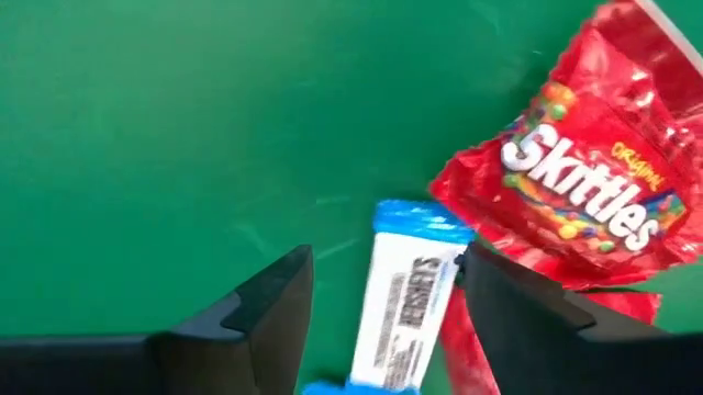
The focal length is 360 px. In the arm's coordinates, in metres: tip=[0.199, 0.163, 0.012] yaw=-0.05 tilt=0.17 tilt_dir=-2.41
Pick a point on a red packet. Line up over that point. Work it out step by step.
Red packet: at (581, 198)
Going straight down, the gripper lands at: (392, 245)
Error right in the image: about 0.051 m
Error up in the image: about 0.023 m
Image right, in the arm's axes = (cos(yaw), sin(yaw)) = (cos(-0.05), sin(-0.05)) = (0.999, -0.050)
Image up, in the arm's axes = (-sin(yaw), cos(yaw)) = (0.050, 0.999)
Move = error right * image right + error up * image up = 0.051 * (0.999, -0.050) + 0.023 * (0.050, 0.999) = (0.052, 0.020) m
New position = tip + move = (0.199, 0.163) + (0.052, 0.020) = (0.251, 0.183) m
Length of the move = sqrt(0.052^2 + 0.020^2) = 0.056 m
Lined up before moving (within 0.02 m)? 0.056 >= 0.02, so no
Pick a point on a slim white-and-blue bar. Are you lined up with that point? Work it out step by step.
Slim white-and-blue bar: at (405, 296)
Going straight down, the gripper lands at: (392, 245)
Error right in the image: about 0.006 m
Error up in the image: about -0.020 m
Image right, in the arm's axes = (cos(yaw), sin(yaw)) = (cos(-0.05), sin(-0.05)) = (0.999, -0.050)
Image up, in the arm's axes = (-sin(yaw), cos(yaw)) = (0.050, 0.999)
Move = error right * image right + error up * image up = 0.006 * (0.999, -0.050) + (-0.020) * (0.050, 0.999) = (0.005, -0.020) m
New position = tip + move = (0.199, 0.163) + (0.005, -0.020) = (0.204, 0.143) m
Length of the move = sqrt(0.005^2 + (-0.020)^2) = 0.021 m
Lined up (within 0.02 m)? 0.021 >= 0.02, so no
